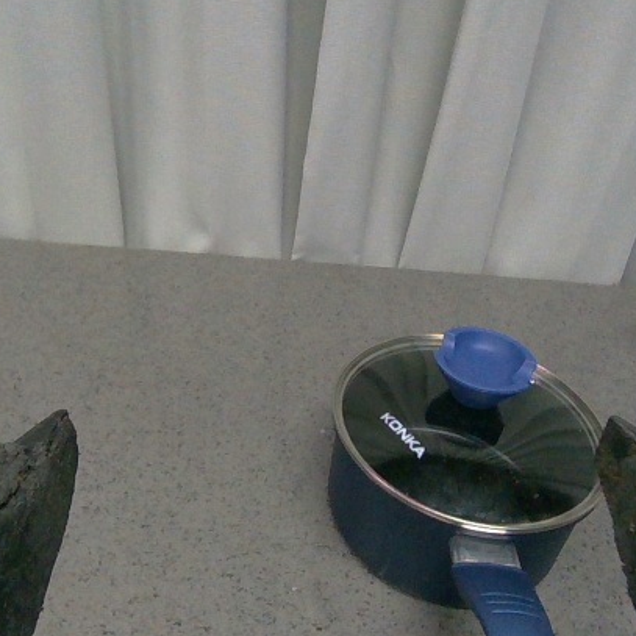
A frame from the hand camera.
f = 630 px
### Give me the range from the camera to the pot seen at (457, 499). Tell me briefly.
About 33.5 centimeters.

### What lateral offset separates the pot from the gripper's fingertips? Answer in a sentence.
That's 8.8 centimeters right.

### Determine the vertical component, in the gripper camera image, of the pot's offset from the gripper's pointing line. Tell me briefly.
Target offset 18.4 centimeters down.

